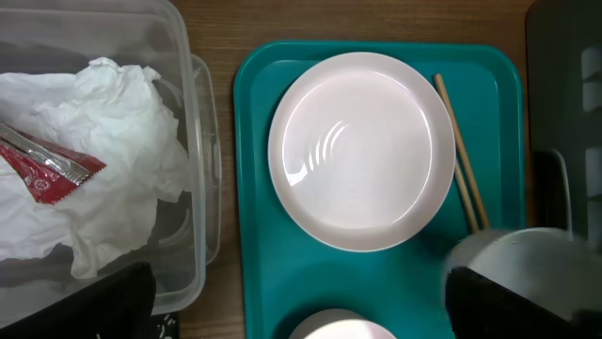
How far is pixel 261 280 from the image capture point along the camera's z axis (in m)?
0.292

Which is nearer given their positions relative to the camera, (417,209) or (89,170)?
(89,170)

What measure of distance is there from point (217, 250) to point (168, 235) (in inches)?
1.79

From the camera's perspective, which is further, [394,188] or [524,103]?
[524,103]

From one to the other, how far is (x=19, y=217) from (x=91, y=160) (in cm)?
7.6

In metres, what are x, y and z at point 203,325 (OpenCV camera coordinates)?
(-0.092, 0.145, 0.284)

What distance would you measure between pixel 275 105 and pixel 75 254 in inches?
7.85

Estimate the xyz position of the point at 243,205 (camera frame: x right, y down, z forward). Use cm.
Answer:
(-5.4, 3.2, 27.9)

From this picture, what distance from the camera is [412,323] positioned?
32.3 cm

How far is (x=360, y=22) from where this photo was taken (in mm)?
308

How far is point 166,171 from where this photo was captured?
245 millimetres

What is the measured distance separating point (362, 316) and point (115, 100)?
29.9 cm

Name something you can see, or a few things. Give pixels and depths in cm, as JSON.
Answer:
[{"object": "crumpled white paper napkin", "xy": [103, 132], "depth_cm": 23.5}, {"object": "shiny red wrapper", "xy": [42, 179], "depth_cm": 20.7}]

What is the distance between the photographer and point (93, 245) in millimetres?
228

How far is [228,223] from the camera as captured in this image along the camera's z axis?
28.6 cm

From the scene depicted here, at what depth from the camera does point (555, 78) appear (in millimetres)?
318

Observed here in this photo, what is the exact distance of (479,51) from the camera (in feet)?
1.056
